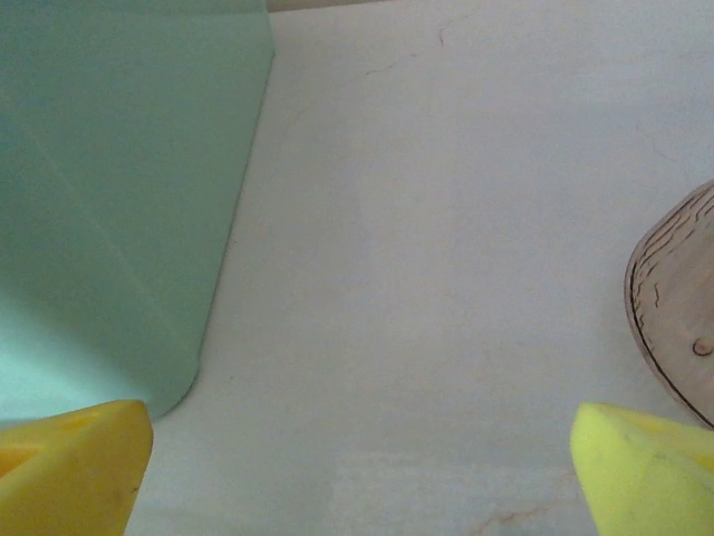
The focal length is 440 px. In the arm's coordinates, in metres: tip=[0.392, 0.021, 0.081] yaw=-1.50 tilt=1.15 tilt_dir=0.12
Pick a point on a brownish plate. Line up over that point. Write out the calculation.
Brownish plate: pixel (681, 313)
Where the gripper would land: (384, 494)
Offset right in the picture ≈ 0.118 m
Offset up in the picture ≈ 0.060 m
Picture right, in the arm's axes = (cos(yaw), sin(yaw)) = (cos(-1.50), sin(-1.50)) = (0.071, -0.997)
Picture up, in the arm's axes = (-sin(yaw), cos(yaw)) = (0.997, 0.071)
Move = offset right × picture right + offset up × picture up = 0.118 × (0.071, -0.997) + 0.060 × (0.997, 0.071) = (0.068, -0.113) m
Goal = tip + move = (0.392, 0.021) + (0.068, -0.113) = (0.460, -0.092) m
Distance to move = √(0.068² + (-0.113)²) = 0.132 m
Lined up before moving (within 0.02 m)? 0.132 ≥ 0.02, so no
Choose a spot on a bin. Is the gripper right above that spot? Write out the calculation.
Bin: pixel (123, 190)
Where the gripper would land: (384, 494)
Offset right in the picture ≈ -0.075 m
Offset up in the picture ≈ 0.072 m
Picture right, in the arm's axes = (cos(yaw), sin(yaw)) = (cos(-1.50), sin(-1.50)) = (0.071, -0.997)
Picture up, in the arm's axes = (-sin(yaw), cos(yaw)) = (0.997, 0.071)
Move = offset right × picture right + offset up × picture up = -0.075 × (0.071, -0.997) + 0.072 × (0.997, 0.071) = (0.066, 0.080) m
Goal = tip + move = (0.392, 0.021) + (0.066, 0.080) = (0.458, 0.101) m
Distance to move = √(0.066² + 0.080²) = 0.104 m
Lined up (within 0.02 m)? 0.104 ≥ 0.02, so no
